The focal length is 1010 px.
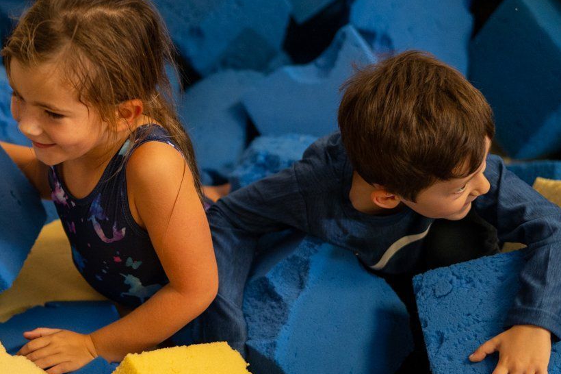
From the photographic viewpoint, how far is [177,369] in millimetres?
1765

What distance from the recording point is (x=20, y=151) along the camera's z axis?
2307 millimetres

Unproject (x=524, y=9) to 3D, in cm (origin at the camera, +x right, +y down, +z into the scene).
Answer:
(67, -49, 287)

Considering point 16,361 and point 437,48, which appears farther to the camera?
point 437,48

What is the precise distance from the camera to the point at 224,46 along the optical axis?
2895 mm

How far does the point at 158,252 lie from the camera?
1.99 metres

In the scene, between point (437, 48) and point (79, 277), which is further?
point (437, 48)

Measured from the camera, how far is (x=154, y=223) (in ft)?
6.44

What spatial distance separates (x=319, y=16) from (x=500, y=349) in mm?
1478

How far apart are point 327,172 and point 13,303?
773 mm

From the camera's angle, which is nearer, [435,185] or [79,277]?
[435,185]

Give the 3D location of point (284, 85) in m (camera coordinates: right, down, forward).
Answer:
(0.01, -0.27, 2.70)

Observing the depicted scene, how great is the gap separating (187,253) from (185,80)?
1165 millimetres

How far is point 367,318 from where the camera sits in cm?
209

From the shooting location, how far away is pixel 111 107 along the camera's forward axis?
189 centimetres

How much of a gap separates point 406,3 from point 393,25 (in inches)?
3.4

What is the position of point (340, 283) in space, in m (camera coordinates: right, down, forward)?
(0.12, 0.20, 2.08)

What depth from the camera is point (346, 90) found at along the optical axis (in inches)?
79.5

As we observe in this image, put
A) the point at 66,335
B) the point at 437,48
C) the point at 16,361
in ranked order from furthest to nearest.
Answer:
the point at 437,48 → the point at 66,335 → the point at 16,361

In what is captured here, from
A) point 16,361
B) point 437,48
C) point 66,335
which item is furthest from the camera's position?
point 437,48

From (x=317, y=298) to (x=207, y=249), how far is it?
0.80ft

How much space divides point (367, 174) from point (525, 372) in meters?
0.45

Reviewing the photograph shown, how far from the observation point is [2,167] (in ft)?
6.89
